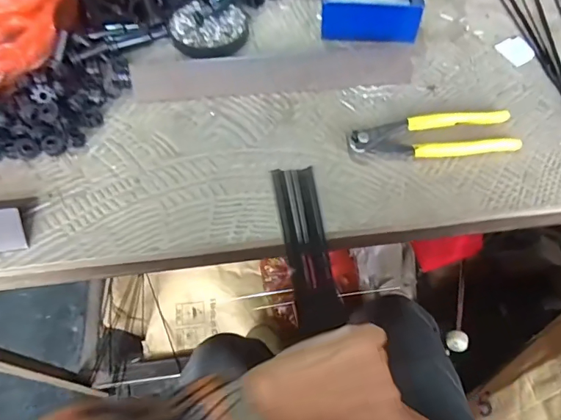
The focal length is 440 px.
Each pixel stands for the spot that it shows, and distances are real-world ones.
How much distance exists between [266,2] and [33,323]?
1.084m

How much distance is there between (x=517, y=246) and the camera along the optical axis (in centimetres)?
104.9

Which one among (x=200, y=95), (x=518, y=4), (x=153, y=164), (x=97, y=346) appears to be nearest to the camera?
(x=153, y=164)

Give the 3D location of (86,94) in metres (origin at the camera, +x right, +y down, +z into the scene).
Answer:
(-0.186, -0.111, 0.451)

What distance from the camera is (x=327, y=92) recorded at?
46.7 cm

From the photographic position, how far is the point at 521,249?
1.050 m

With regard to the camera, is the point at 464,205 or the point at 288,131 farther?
the point at 288,131

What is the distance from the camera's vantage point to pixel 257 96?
468mm

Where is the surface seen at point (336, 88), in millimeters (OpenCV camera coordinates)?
(61, -128, 469)

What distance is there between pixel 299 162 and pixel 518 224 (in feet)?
0.731

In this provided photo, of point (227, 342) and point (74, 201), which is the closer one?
point (74, 201)

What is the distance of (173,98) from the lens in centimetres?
46.8

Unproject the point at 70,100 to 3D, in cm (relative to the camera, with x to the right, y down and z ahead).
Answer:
(-19.8, -10.3, 44.4)

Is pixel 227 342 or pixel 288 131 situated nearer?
pixel 288 131

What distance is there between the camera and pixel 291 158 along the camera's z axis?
16.61 inches

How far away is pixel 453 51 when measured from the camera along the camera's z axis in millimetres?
496

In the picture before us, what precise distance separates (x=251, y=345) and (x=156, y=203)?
0.217 metres

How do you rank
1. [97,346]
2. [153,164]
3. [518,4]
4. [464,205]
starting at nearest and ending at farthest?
[464,205]
[153,164]
[518,4]
[97,346]

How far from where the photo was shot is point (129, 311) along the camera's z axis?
1132mm

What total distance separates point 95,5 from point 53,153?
0.187 m

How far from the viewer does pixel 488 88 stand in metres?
0.466

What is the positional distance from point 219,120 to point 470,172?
0.252m

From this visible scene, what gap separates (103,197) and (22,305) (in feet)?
3.271
